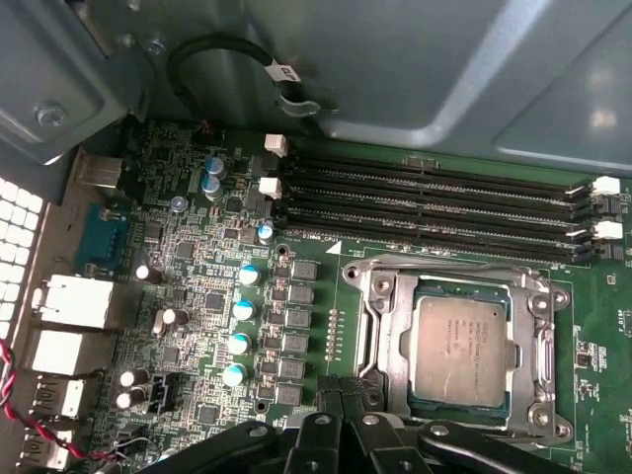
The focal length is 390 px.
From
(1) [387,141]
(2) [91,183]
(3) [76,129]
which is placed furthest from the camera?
(1) [387,141]

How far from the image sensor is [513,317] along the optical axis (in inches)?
6.52

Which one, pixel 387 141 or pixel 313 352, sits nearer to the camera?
pixel 313 352

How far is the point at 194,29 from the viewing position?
12.9 cm

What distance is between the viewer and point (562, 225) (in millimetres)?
179

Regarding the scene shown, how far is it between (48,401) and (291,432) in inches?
3.93

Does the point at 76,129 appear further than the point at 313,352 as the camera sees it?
No

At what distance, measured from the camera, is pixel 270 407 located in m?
0.161

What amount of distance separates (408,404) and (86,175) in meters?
0.159

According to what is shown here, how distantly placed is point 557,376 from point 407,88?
0.138 meters

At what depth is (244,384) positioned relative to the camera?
16.3 centimetres

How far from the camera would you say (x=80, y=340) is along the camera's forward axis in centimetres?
13.8

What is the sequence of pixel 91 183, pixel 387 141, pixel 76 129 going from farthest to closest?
pixel 387 141 → pixel 91 183 → pixel 76 129

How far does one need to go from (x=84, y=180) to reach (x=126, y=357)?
0.075 meters

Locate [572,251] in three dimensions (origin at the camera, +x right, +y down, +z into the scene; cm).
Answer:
(11.6, 0.4, 17.4)

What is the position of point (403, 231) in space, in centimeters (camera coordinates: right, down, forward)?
(3.9, -0.5, 17.6)

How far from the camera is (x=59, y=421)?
14.3 cm

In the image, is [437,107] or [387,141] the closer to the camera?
[437,107]

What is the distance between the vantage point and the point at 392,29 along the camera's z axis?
0.407ft

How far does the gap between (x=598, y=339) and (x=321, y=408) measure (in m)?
0.132

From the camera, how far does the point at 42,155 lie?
12.7cm

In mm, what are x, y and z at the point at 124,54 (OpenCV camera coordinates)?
(-62, -61, 126)
